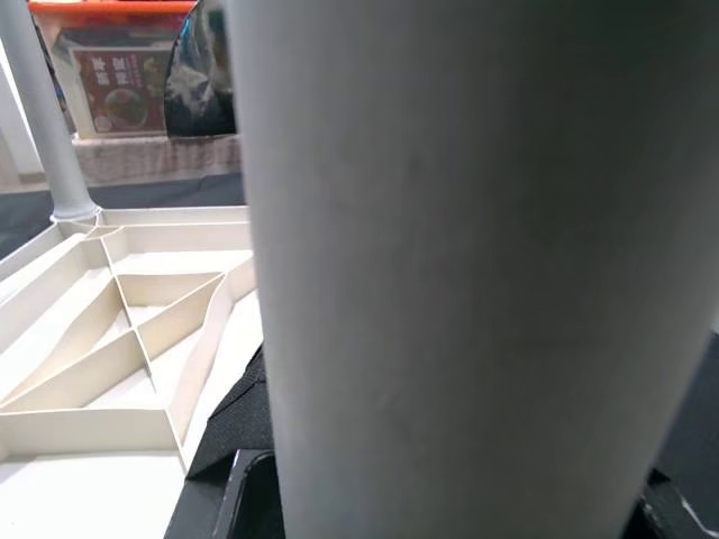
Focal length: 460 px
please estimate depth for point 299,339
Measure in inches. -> About 2.1 inches.
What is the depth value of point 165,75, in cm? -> The depth is 92.0 centimeters.
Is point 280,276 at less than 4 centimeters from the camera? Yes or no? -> No
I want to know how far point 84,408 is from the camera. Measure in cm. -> Roughly 29.0 centimeters from the viewpoint.
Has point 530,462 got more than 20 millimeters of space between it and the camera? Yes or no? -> Yes
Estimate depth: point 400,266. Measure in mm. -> It's 45 millimeters away.
